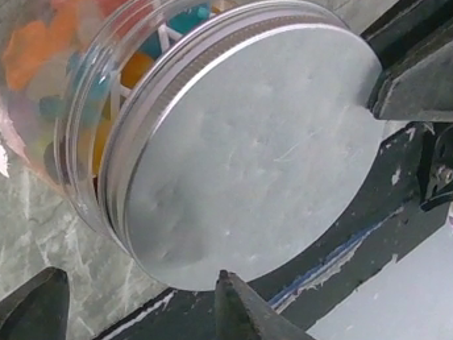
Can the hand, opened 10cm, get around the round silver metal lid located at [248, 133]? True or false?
true
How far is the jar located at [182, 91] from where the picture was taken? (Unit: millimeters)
122mm
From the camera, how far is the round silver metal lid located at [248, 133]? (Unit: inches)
5.4in
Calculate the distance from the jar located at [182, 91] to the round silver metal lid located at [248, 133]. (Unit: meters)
0.024m
